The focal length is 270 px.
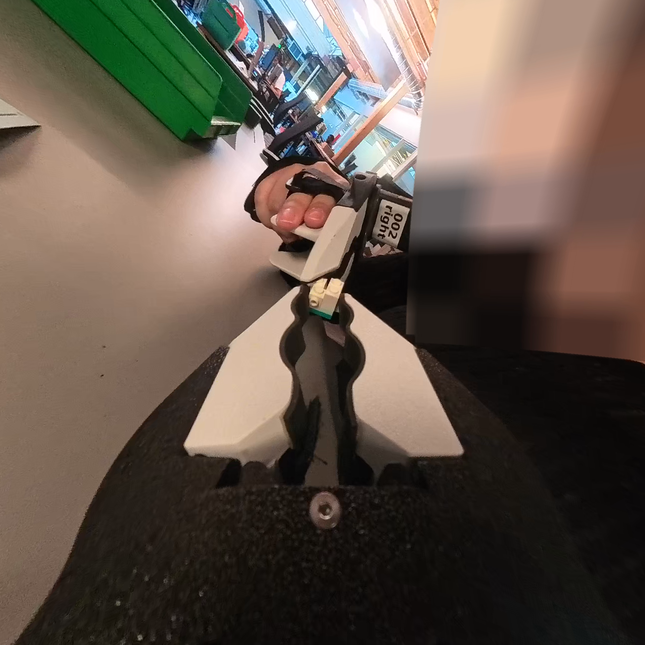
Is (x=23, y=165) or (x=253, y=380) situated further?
(x=23, y=165)

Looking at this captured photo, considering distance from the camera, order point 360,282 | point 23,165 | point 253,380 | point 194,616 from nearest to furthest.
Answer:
point 194,616 → point 253,380 → point 23,165 → point 360,282

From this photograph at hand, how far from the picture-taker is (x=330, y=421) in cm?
26.4

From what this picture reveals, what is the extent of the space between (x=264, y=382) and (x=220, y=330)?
0.160 metres

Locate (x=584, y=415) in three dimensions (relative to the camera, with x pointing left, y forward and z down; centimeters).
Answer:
(-18.5, 19.1, 6.5)

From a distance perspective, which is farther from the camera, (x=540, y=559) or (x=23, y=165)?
(x=23, y=165)

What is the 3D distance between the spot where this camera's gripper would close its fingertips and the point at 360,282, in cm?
27.4

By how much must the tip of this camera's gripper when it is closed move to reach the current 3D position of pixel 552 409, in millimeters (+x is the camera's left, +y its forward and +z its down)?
(-170, 48, 79)

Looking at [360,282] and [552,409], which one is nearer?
[552,409]

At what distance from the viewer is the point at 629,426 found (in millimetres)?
179

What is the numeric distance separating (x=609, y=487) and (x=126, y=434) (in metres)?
0.274

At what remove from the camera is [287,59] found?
488.5cm

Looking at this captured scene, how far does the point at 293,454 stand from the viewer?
20.4cm

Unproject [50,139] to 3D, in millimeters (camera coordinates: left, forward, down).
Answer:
(211, 210, -142)

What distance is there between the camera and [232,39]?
9.654 ft

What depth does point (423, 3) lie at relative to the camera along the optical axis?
3.996 metres

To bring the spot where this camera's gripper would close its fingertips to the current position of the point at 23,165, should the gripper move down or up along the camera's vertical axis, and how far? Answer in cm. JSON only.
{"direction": "up", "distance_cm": 8.9}

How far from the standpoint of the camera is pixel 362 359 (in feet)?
0.299

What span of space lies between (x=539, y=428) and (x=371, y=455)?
19.4 centimetres

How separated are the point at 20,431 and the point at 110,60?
1.534 feet

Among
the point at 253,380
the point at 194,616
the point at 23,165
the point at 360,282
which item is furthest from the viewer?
the point at 360,282

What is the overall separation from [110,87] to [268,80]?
5.138 m

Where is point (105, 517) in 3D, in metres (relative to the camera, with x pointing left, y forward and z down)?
(0.041, 0.052, 0.037)

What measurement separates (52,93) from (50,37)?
0.432ft

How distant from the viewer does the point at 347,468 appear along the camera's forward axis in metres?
0.240

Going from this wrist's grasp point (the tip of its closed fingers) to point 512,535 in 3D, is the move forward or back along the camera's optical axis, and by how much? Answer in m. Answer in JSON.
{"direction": "back", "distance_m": 0.102}

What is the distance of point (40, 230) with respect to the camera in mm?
161
